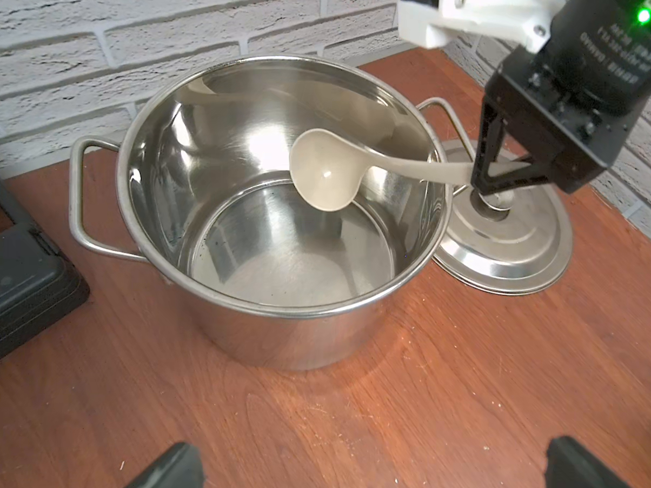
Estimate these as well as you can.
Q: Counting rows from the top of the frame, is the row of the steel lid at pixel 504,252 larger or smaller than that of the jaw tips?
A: smaller
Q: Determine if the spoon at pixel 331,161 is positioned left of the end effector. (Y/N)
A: Y
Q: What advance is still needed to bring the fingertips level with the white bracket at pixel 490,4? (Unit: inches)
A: 6.4 inches
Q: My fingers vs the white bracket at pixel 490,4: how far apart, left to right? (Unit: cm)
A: 6.0 centimeters to the right
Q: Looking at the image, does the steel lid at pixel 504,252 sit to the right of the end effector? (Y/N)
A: Y
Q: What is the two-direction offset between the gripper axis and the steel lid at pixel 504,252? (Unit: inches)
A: 6.8 inches to the right, 5.5 inches down
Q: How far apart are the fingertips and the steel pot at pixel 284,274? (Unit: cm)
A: 34.1 centimeters
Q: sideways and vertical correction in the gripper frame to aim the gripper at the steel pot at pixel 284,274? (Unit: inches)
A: 4.1 inches to the left, 5.1 inches down
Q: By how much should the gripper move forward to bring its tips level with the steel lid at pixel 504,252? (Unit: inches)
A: 14.5 inches
